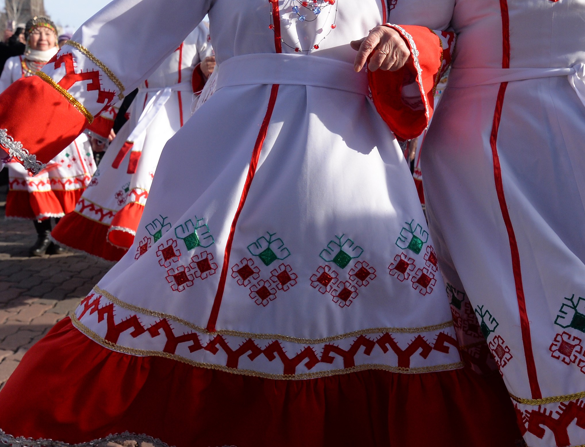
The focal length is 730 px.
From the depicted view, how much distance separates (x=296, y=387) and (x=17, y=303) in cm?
349

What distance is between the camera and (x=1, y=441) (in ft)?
5.66

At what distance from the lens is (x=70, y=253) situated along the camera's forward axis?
20.8 feet

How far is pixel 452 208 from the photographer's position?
6.17ft

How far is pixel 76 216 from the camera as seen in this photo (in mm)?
4473

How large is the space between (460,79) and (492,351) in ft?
2.48

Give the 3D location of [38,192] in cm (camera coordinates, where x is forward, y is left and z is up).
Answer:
(593, 193, 26)

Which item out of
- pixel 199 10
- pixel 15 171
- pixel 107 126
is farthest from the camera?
pixel 15 171

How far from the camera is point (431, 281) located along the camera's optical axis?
1765 mm

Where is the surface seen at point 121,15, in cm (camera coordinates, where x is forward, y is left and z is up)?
(196, 45, 55)

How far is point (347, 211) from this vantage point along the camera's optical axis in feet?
5.88

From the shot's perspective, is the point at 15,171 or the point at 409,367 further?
the point at 15,171

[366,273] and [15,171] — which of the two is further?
[15,171]

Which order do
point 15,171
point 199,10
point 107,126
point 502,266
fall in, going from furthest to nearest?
point 15,171 > point 107,126 > point 199,10 > point 502,266

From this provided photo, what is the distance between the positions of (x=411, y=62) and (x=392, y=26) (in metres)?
0.10

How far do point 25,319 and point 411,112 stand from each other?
10.6 ft

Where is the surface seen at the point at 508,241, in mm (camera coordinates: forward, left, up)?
(1715, -521, -46)

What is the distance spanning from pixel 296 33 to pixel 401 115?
36 cm

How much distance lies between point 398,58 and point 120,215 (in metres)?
2.72

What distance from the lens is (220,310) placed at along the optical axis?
175cm

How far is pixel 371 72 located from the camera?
183 centimetres

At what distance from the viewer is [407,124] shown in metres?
1.87
